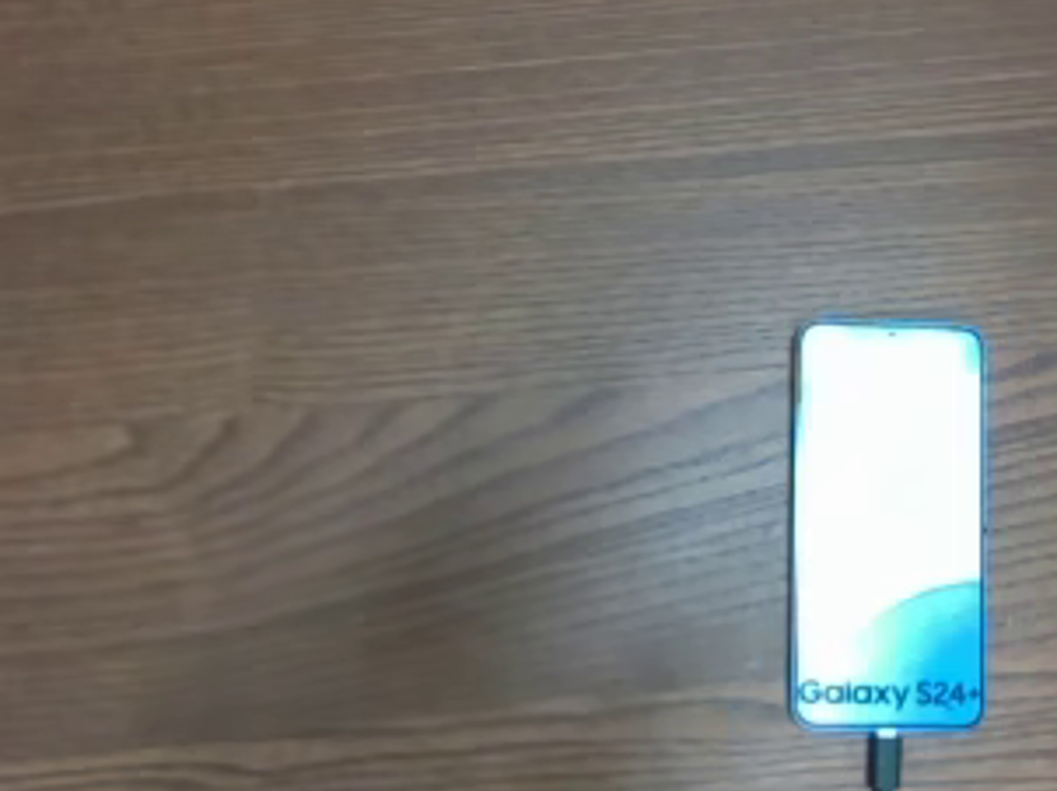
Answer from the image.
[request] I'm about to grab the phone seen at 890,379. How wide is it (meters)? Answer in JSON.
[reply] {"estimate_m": 0.076}
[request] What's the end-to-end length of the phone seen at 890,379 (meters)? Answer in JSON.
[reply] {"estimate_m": 0.158}
